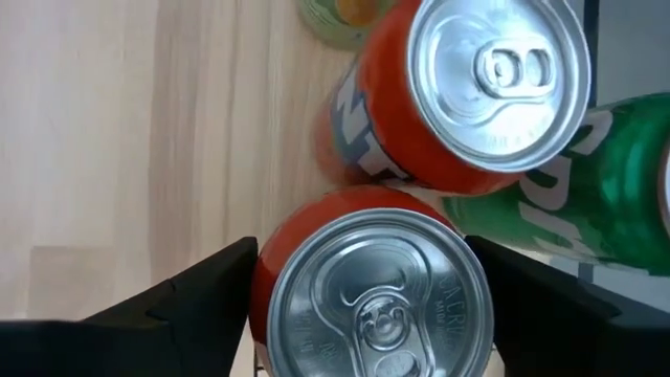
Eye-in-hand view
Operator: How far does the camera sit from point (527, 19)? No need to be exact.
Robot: ~85mm
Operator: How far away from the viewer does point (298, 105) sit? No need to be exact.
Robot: ~197mm
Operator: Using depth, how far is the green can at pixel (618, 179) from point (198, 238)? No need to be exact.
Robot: ~221mm
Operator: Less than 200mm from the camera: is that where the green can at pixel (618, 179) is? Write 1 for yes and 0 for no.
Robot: 1
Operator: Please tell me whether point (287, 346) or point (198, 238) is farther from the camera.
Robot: point (198, 238)
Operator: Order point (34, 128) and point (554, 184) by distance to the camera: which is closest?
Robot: point (554, 184)
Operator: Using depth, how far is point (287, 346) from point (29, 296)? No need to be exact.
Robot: ~221mm
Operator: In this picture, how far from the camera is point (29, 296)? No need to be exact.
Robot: ~207mm
